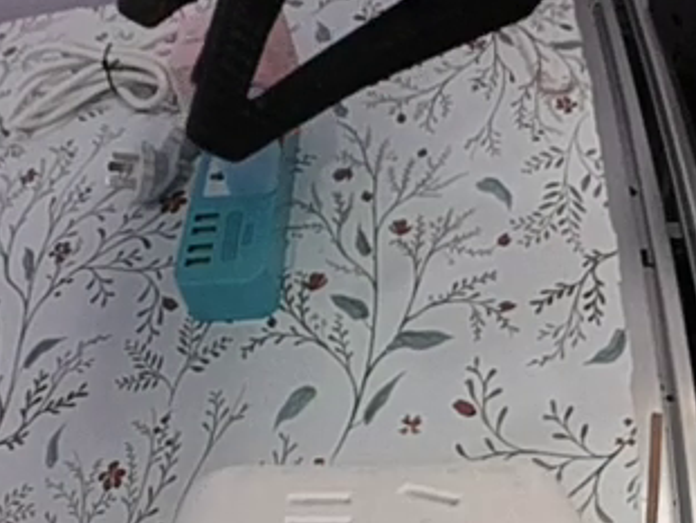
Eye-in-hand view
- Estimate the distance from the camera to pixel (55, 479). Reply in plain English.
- The distance from the camera to pixel (55, 479) is 34.3 centimeters.
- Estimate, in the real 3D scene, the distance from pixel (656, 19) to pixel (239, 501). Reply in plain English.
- From pixel (656, 19) to pixel (239, 501) it is 52.0 centimeters.
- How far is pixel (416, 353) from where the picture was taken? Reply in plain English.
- In camera coordinates, pixel (416, 353) has a depth of 36.1 centimeters.
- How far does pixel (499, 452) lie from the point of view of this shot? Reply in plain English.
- The z-distance from the camera to pixel (499, 452) is 32.1 centimeters.
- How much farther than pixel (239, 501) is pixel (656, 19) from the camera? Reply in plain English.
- In this image, pixel (656, 19) is behind pixel (239, 501) by roughly 41.4 centimeters.
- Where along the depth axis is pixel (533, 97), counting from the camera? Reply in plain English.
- The image puts pixel (533, 97) at a depth of 47.6 centimeters.
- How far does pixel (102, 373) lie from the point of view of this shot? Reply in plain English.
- The camera is separated from pixel (102, 373) by 38.1 centimeters.
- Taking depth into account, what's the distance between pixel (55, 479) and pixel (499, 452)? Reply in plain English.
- The Euclidean distance from pixel (55, 479) to pixel (499, 452) measures 21.1 centimeters.
